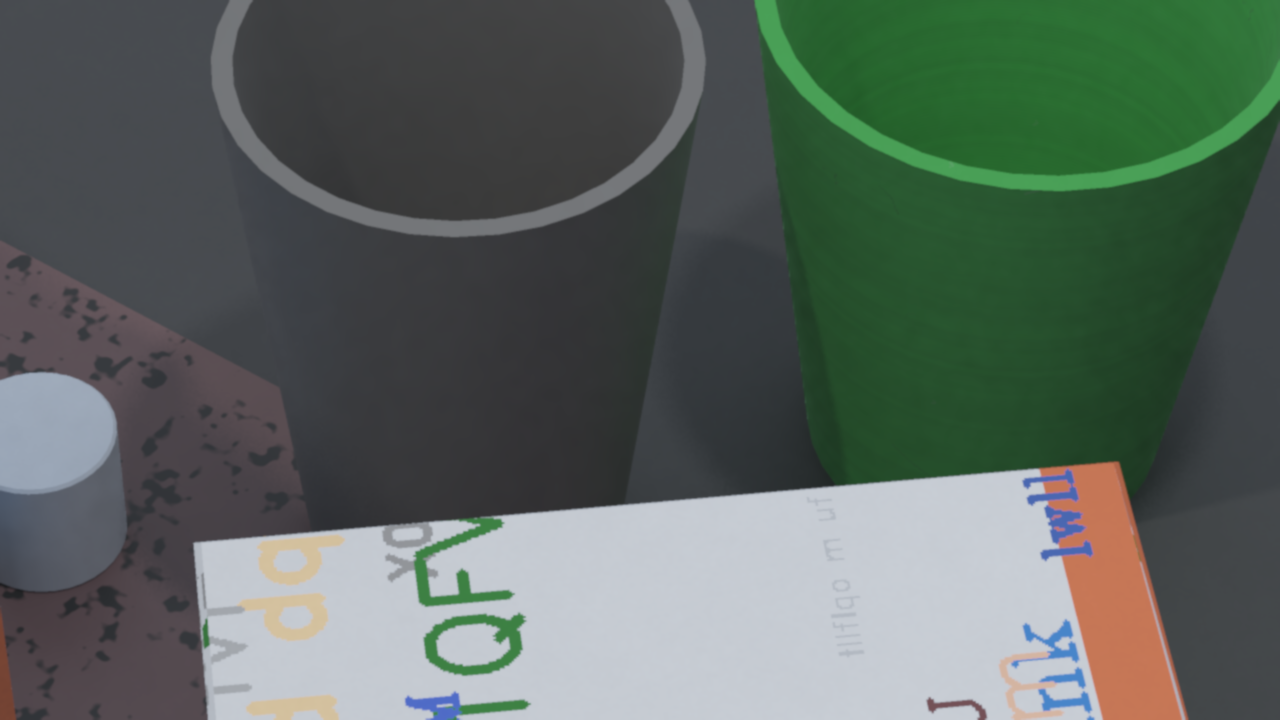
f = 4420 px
[request] I need to know: is the spot at x=259, y=590 nearer the camera than the spot at x=1000, y=382 is? True or false?
[reply] True.
[request] I need to know: is the spot at x=489, y=531 nearer the camera than the spot at x=1106, y=78 is? True or false?
[reply] True.
[request] I need to know: is the spot at x=150, y=422 nearer the camera than the spot at x=1086, y=586 is? True or false?
[reply] False.
[request] What distance is there between the spot at x=259, y=590 and the cup at pixel x=468, y=311? A rough figure will do.
[reply] 158 mm.
[request] Quick one: depth of the cup at pixel x=468, y=311? A rough figure will do.
[reply] 614 mm.
[request] From where this photo was taken, how far away is the spot at x=945, y=463? A rough figure will do.
[reply] 677 mm.
